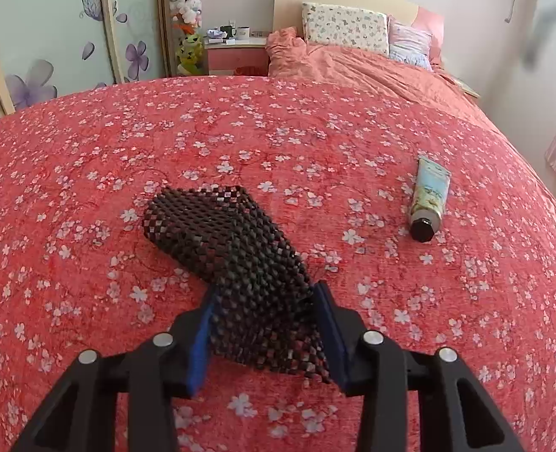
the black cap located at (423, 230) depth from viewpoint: 153 mm
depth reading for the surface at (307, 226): 158 mm
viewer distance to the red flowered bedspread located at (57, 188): 159 mm
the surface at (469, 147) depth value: 267 mm
